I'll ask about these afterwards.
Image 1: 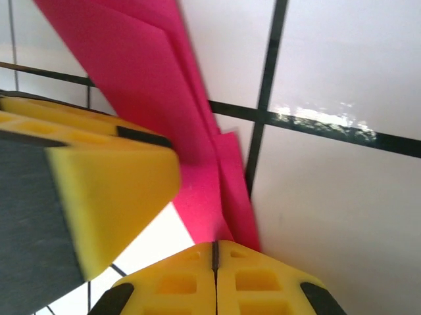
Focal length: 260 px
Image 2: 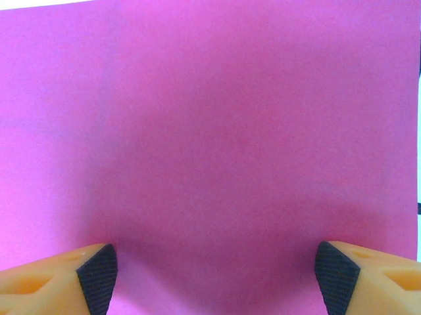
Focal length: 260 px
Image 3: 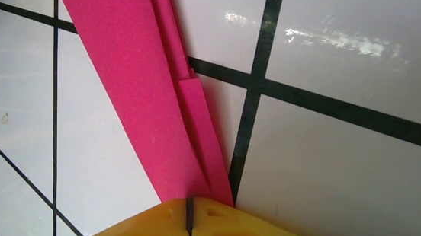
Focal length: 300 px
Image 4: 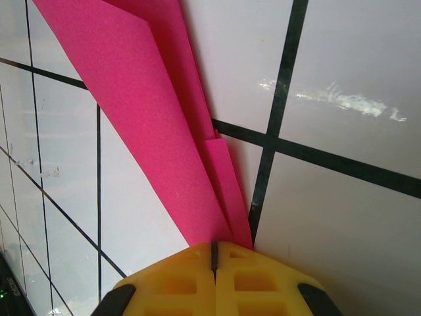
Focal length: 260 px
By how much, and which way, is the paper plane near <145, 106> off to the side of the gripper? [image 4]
Left: 0.9 inches
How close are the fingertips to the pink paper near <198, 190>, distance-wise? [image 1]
Approx. 1.0 inches
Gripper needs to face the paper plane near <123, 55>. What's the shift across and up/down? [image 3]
Left: 0.9 inches / up: 1.7 inches
